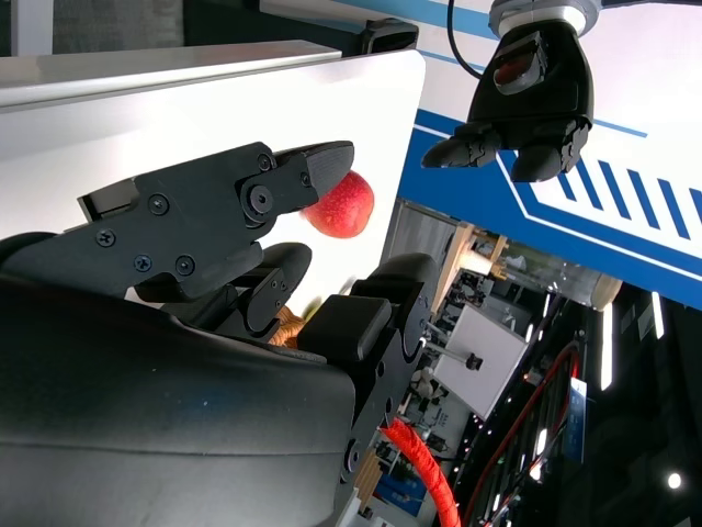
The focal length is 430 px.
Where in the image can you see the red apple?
[339,205]

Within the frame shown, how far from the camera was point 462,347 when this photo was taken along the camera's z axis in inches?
62.38

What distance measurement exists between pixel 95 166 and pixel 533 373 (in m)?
5.18

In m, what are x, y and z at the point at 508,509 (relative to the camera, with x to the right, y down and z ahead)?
(1.493, 2.362, 4.161)

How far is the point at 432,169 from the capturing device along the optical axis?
1.17 meters

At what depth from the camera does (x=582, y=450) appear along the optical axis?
3729mm

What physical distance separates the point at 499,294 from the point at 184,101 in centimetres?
498.4

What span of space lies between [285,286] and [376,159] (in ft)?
1.32

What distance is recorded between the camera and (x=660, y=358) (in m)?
3.43

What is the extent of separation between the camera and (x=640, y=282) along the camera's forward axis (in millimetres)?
1068

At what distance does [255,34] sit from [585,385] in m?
4.12

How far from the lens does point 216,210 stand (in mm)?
84

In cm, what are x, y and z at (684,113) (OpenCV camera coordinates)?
(64.0, -29.7, 82.7)

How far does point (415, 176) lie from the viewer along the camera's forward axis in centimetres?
121.3

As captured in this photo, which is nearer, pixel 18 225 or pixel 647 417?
pixel 18 225

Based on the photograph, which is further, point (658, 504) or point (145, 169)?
point (658, 504)

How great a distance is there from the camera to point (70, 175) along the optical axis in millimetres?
184

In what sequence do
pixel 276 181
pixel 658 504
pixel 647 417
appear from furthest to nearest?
pixel 647 417, pixel 658 504, pixel 276 181
